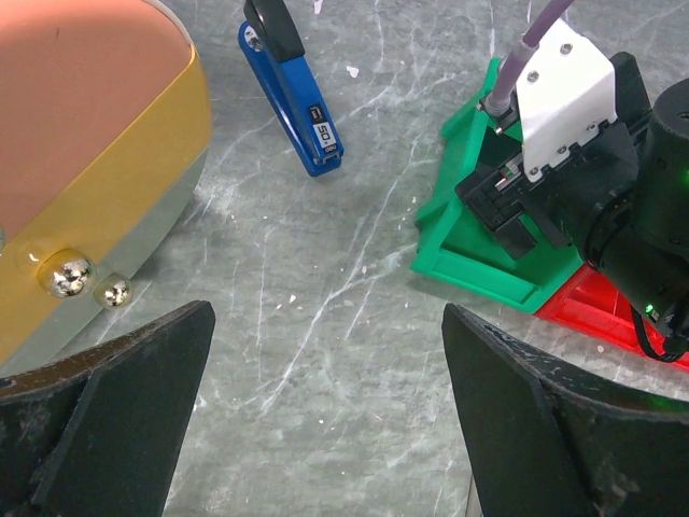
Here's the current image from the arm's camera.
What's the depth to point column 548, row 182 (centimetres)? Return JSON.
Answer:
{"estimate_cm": 27.2}
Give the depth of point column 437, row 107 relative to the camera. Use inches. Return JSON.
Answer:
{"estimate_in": 16.4}
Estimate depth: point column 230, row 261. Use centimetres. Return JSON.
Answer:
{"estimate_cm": 34.5}
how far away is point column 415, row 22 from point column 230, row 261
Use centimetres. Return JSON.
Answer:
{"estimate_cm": 30.5}
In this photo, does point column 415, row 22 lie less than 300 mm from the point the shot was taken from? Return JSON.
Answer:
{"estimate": false}
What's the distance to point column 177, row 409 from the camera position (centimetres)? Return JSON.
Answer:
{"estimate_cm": 11.8}
